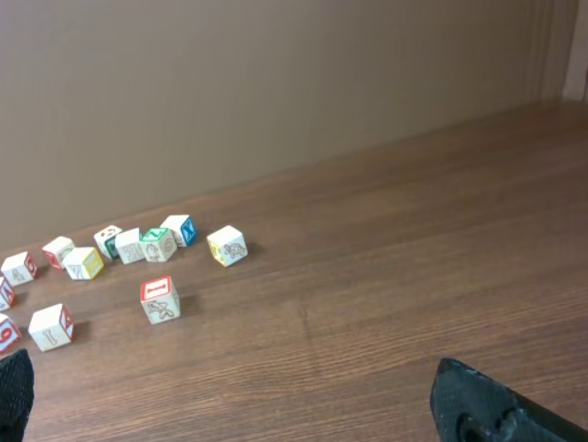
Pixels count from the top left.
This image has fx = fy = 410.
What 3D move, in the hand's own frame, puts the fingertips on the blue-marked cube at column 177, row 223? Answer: 72 millimeters left / 135 millimeters down / 391 millimeters forward
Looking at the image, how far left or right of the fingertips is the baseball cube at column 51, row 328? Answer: 177 millimeters left
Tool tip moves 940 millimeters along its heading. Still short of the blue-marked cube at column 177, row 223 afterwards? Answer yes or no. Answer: no
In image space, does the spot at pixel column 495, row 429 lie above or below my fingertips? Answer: below
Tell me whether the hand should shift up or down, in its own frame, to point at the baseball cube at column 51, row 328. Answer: down
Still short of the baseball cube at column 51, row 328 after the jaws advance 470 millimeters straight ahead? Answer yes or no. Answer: no
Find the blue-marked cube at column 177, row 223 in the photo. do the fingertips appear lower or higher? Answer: lower
